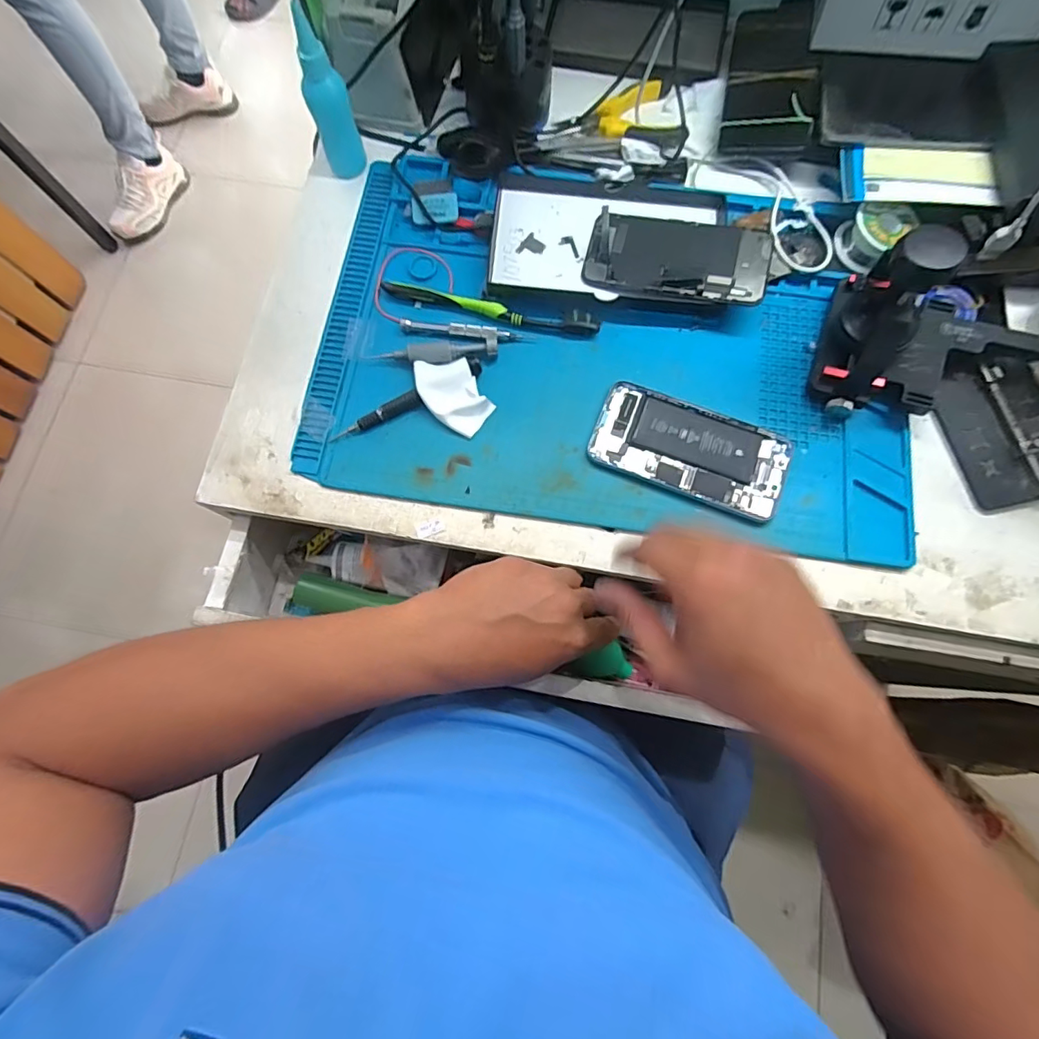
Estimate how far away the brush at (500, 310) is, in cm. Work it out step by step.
Edge pixels: (381, 289), (599, 329)
True span across the line of sight ≈ 18.6 cm
Apparent span = sqrt((599 - 381)^2 + (329 - 289)^2) = 222 px
Focal length ≈ 520 px
Distance from the camera = focal length * true span / apparent span = 520 * 18.6 / 222 = 43.6 cm
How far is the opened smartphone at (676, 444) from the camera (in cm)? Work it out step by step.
Edge pixels: (598, 417), (783, 485)
True span across the line of sight ≈ 15.4 cm
Apparent span = sqrt((783 - 598)^2 + (485 - 417)^2) = 197 px
Distance from the camera = focal length * true span / apparent span = 520 * 15.4 / 197 = 40.6 cm
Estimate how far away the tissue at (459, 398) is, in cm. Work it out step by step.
Edge pixels: (420, 360), (468, 439)
True span across the line of sight ≈ 7.3 cm
Apparent span = sqrt((468 - 420)^2 + (439 - 360)^2) = 92 px
Distance from the camera = focal length * true span / apparent span = 520 * 7.3 / 92 = 41.3 cm
